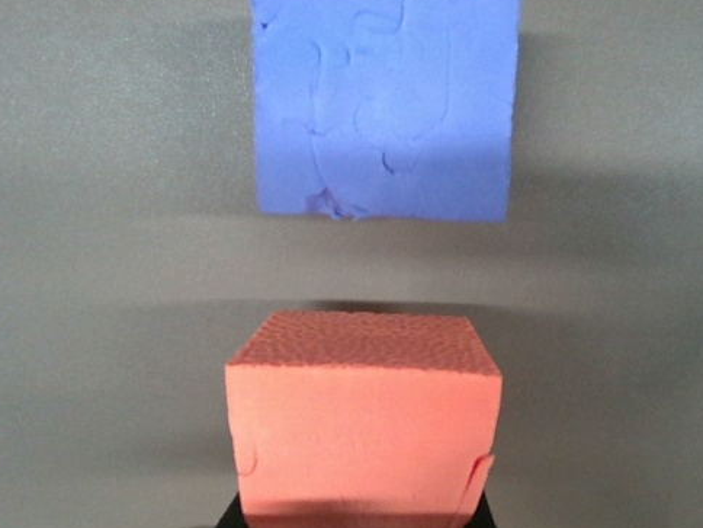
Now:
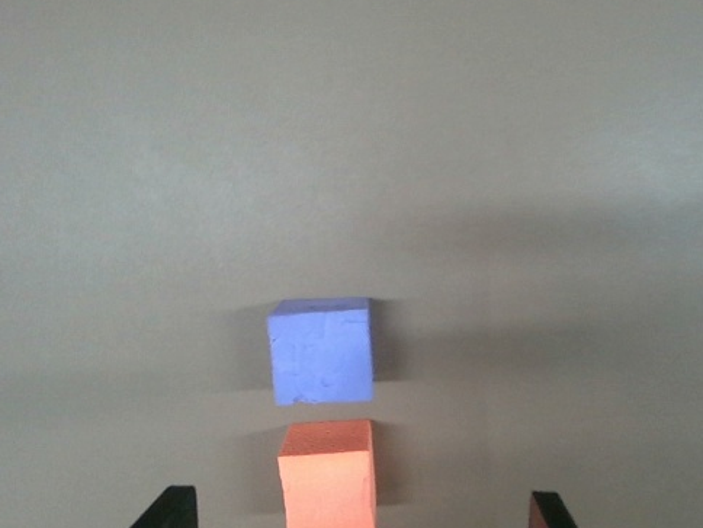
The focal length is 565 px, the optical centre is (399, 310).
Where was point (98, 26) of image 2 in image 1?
out of view
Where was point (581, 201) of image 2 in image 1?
out of view
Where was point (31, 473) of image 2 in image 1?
out of view
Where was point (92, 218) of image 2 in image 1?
out of view
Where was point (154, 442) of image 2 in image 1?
[7, 311]
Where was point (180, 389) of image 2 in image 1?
[61, 199]
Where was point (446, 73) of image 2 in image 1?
out of view
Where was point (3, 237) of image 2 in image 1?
out of view
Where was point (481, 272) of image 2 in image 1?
out of view
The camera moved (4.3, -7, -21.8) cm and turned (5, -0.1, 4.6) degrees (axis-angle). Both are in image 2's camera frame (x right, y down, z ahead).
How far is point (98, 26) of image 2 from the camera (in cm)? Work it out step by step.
In image 1: out of view, so can't triangulate
Depth by eye ≈ 36.8 cm
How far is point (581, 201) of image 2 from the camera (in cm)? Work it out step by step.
In image 1: out of view, so can't triangulate
Depth by eye ≈ 39.9 cm
